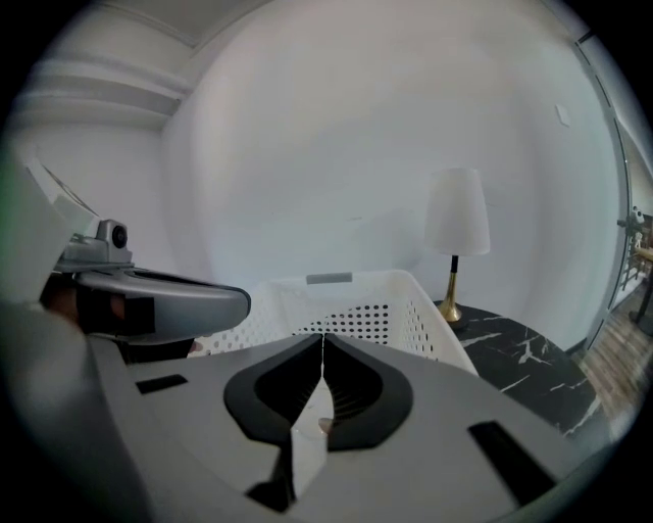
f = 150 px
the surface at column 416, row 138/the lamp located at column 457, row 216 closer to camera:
the lamp located at column 457, row 216
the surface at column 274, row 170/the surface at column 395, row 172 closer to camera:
the surface at column 395, row 172
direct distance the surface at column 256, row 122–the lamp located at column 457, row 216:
702 mm
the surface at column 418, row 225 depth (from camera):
403 mm
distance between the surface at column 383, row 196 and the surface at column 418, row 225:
133 mm
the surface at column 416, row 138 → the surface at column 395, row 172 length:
123 mm
